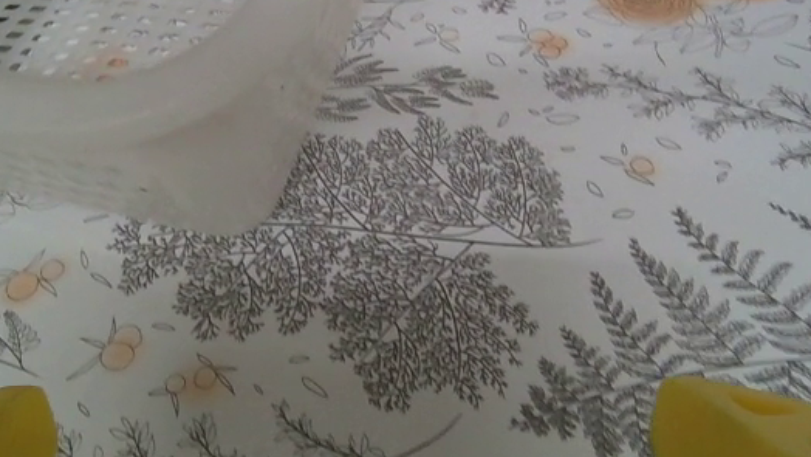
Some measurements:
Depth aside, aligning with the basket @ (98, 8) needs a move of 0.119 metres left and 0.024 metres up.
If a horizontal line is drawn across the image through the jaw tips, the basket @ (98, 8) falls above it.
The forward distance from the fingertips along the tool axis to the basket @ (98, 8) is 0.229 metres.
